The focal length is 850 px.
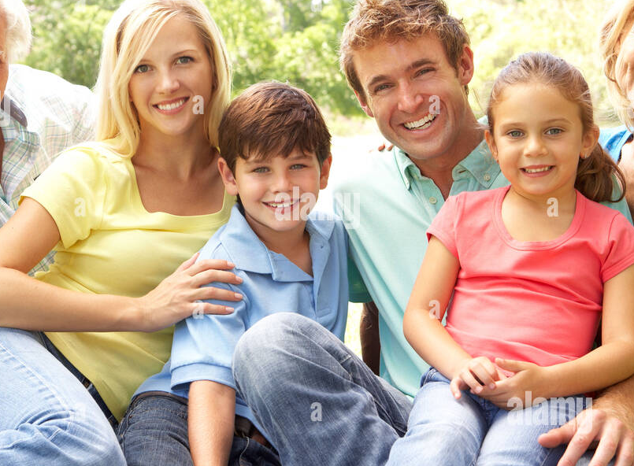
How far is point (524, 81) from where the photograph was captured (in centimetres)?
266

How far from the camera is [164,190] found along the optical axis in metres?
3.16

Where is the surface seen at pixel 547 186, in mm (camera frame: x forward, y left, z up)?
(2648, -721, 146)

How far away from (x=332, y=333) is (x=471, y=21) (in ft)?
111

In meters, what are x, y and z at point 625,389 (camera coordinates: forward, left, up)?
(2.56, -0.93, -0.47)

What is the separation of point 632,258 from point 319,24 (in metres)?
33.2

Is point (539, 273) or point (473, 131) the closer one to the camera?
point (539, 273)

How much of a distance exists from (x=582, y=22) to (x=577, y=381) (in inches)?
856

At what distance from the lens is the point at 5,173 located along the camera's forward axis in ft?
11.1

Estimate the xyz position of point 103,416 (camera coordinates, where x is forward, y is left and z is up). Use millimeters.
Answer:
(2557, 646, -557)

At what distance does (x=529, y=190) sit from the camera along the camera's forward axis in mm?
2672

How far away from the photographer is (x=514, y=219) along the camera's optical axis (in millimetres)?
2749

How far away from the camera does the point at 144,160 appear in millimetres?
3202

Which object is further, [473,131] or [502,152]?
[473,131]

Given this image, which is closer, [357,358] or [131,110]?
[357,358]

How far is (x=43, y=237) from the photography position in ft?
9.37

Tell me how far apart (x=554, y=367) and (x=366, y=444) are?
0.58 m

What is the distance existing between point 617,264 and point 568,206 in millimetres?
255

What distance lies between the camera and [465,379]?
2400 millimetres

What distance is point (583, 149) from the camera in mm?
2730

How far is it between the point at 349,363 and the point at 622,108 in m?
1.42
